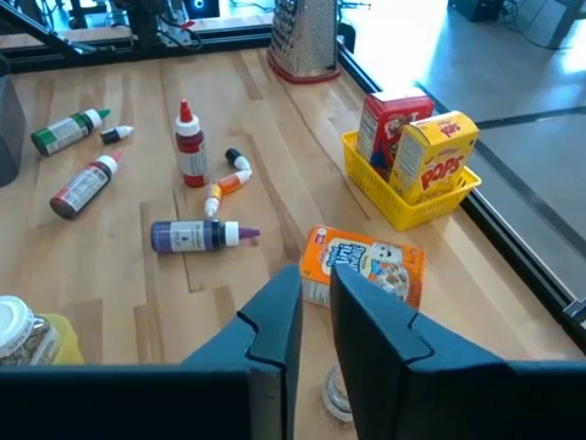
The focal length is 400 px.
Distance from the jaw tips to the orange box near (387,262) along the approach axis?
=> 26.4 centimeters.
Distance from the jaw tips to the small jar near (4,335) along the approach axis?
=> 12.6 centimeters.
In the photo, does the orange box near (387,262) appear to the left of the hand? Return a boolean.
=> False
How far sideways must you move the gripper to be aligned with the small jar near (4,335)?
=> Left: 20.3 centimeters.
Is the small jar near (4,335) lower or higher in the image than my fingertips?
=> Lower.
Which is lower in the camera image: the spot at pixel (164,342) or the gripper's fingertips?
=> The spot at pixel (164,342).
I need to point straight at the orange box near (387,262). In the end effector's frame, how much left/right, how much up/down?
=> Right: 9.2 centimeters, down: 12.9 centimeters.
